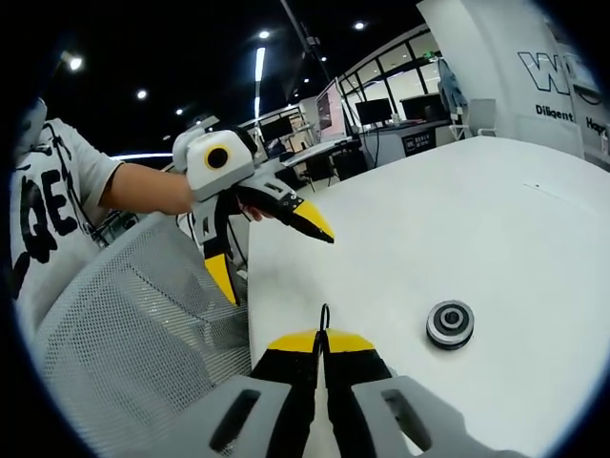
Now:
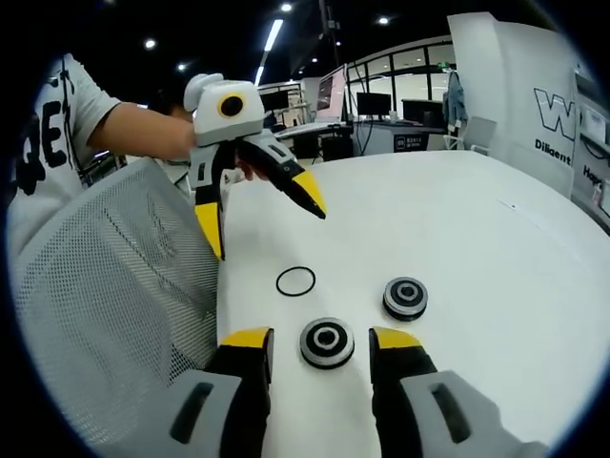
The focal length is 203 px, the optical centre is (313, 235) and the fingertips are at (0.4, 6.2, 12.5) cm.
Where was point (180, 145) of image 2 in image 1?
[183, 201]
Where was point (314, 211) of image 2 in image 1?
[322, 238]
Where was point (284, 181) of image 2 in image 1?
[287, 215]
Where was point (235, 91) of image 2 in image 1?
[218, 142]
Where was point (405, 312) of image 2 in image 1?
[451, 341]
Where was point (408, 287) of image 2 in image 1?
[452, 312]
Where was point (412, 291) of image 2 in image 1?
[456, 316]
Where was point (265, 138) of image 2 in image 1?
[260, 178]
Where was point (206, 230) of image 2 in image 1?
[218, 282]
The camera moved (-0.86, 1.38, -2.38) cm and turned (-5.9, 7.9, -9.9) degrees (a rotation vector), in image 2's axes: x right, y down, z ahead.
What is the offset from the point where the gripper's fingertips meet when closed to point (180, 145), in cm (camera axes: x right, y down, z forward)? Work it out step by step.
In image 1: (183, 201)
Lens distortion: too large to triangulate
Estimated depth ~ 20.9 cm
Right of the camera ~ -17.8 cm
Down from the camera ~ -12.0 cm
From the fingertips = (right, down, depth) - fingertips = (-17.8, -12.0, 20.9) - (0.4, 6.2, 12.5) = (-18.2, -18.2, 8.4) cm
Between the fingers? no
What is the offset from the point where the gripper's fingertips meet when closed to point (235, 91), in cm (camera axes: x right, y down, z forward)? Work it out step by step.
In image 1: (218, 142)
Lens distortion: too large to triangulate
Estimated depth ~ 14.7 cm
Right of the camera ~ -7.4 cm
Down from the camera ~ -13.7 cm
From the fingertips = (right, down, depth) - fingertips = (-7.4, -13.7, 14.7) - (0.4, 6.2, 12.5) = (-7.8, -19.9, 2.2) cm
Between the fingers? no
